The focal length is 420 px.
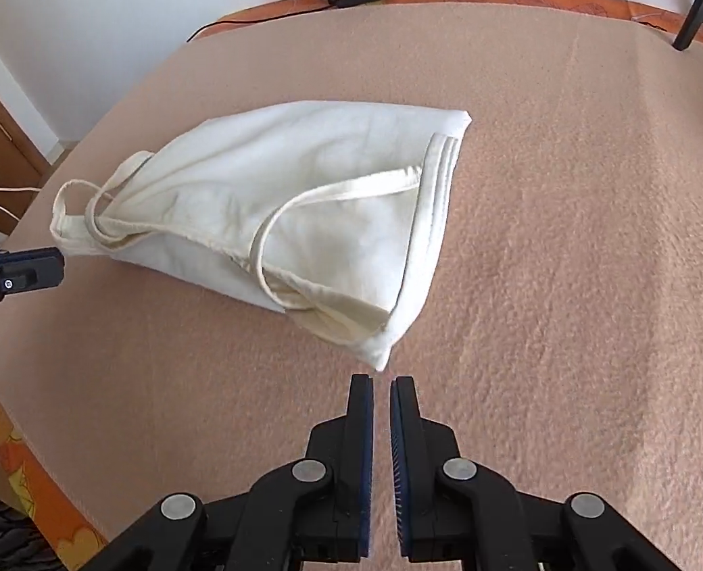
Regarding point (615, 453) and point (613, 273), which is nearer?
point (615, 453)

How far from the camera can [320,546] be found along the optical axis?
0.066 meters

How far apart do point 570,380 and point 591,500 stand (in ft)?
0.296

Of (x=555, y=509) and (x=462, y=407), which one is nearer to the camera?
(x=555, y=509)

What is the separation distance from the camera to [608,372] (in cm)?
14.0

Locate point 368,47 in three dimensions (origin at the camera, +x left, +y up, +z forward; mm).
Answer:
(-12, 211, 326)

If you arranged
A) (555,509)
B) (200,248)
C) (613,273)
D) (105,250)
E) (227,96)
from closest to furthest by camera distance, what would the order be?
1. (555,509)
2. (613,273)
3. (200,248)
4. (105,250)
5. (227,96)

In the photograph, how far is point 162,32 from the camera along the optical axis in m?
0.665

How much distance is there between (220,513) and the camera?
7.0 centimetres

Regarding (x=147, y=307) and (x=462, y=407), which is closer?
(x=462, y=407)

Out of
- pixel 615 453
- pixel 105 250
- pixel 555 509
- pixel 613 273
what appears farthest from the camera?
pixel 105 250

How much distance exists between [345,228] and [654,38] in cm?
36.0

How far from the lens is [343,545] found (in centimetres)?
6.5

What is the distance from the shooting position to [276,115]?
0.253 meters

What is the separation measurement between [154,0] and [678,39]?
83.3 centimetres

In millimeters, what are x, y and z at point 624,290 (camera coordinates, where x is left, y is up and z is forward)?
(-120, -3, 154)

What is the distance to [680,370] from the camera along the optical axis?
0.129 metres

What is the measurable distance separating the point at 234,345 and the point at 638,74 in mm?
332

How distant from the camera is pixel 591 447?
128 millimetres

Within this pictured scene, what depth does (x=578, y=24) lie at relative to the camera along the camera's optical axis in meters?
0.282

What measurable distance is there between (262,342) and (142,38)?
2.823ft

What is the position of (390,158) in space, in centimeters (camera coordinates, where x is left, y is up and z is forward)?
(-2.0, 6.5, 20.6)

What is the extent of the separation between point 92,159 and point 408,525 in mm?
476
